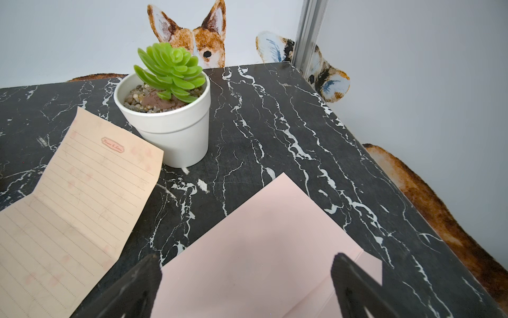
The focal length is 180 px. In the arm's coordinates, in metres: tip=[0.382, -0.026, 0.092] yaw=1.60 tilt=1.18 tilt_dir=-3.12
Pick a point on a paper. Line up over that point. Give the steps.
Paper: at (66, 229)
Where the gripper would land: (244, 286)
Error right in the picture ≈ -0.177 m
Error up in the picture ≈ 0.040 m
Picture right, in the arm's axes = (cos(yaw), sin(yaw)) = (cos(1.60), sin(1.60)) = (-0.029, 1.000)
Picture up, in the arm's axes = (-sin(yaw), cos(yaw)) = (-1.000, -0.029)
Move = error right × picture right + error up × picture up = -0.177 × (-0.029, 1.000) + 0.040 × (-1.000, -0.029) = (-0.035, -0.178) m
New position = tip + move = (0.382, -0.026) + (-0.035, -0.178) = (0.347, -0.204) m
Distance to move = √((-0.035)² + (-0.178)²) = 0.181 m
Lined up before the move (within 0.02 m)? 0.181 ≥ 0.02, so no
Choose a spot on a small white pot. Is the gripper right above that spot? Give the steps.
Small white pot: at (175, 130)
Where the gripper would land: (244, 286)
Error right in the picture ≈ -0.069 m
Error up in the picture ≈ 0.106 m
Picture right, in the arm's axes = (cos(yaw), sin(yaw)) = (cos(1.60), sin(1.60)) = (-0.029, 1.000)
Picture up, in the arm's axes = (-sin(yaw), cos(yaw)) = (-1.000, -0.029)
Move = error right × picture right + error up × picture up = -0.069 × (-0.029, 1.000) + 0.106 × (-1.000, -0.029) = (-0.104, -0.072) m
New position = tip + move = (0.382, -0.026) + (-0.104, -0.072) = (0.278, -0.098) m
Distance to move = √((-0.104)² + (-0.072)²) = 0.126 m
Lined up (within 0.02 m)? 0.126 ≥ 0.02, so no
